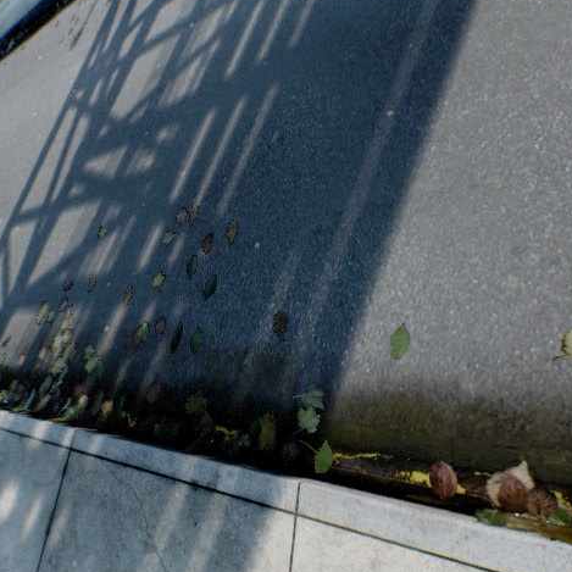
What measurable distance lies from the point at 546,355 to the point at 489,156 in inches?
41.8

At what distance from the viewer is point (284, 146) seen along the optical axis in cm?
294

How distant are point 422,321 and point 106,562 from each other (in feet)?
7.41

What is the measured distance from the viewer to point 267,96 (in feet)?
10.7

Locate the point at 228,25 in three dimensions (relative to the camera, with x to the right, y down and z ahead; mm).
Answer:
(-586, -2640, 3992)

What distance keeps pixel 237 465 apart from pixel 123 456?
0.85 meters

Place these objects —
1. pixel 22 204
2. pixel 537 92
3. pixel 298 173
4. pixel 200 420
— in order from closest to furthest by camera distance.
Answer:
pixel 537 92 → pixel 200 420 → pixel 298 173 → pixel 22 204

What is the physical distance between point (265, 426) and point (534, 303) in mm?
1490

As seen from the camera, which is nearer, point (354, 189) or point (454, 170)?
point (454, 170)

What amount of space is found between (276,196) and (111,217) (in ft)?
6.61

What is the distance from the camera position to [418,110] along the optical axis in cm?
244

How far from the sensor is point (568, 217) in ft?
5.95

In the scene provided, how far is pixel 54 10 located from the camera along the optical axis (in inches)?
308

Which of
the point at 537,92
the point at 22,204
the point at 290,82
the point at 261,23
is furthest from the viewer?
the point at 22,204

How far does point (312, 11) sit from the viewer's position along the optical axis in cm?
334

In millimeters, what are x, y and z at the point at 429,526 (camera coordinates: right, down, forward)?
(549, 921, 1495)

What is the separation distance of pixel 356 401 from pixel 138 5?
6200mm

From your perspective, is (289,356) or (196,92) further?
(196,92)

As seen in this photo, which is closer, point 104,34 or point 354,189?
point 354,189

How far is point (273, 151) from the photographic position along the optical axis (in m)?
2.99

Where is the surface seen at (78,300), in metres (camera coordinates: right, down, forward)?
(-2.00, 0.14, 3.69)

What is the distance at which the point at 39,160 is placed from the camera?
5474 millimetres

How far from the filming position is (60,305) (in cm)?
384
